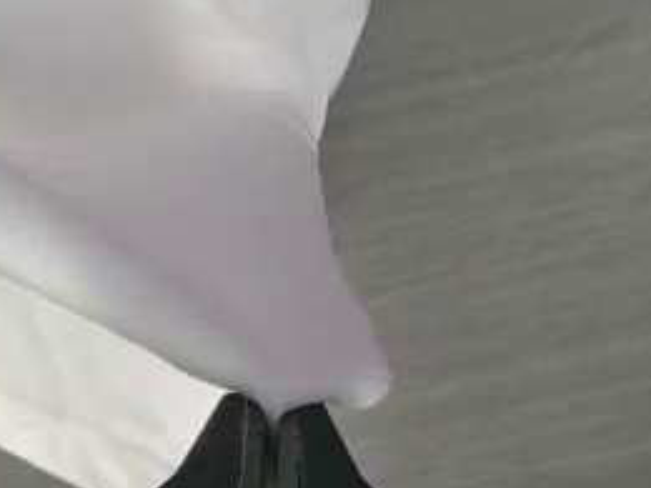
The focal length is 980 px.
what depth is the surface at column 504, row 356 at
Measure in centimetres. 33.1 cm
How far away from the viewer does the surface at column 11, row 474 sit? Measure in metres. 0.344 m
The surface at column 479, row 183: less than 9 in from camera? nope
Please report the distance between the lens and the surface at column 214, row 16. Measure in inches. 11.9 in
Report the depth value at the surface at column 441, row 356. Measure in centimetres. 33.1 cm
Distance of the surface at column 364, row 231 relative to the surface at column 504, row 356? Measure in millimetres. 64 mm
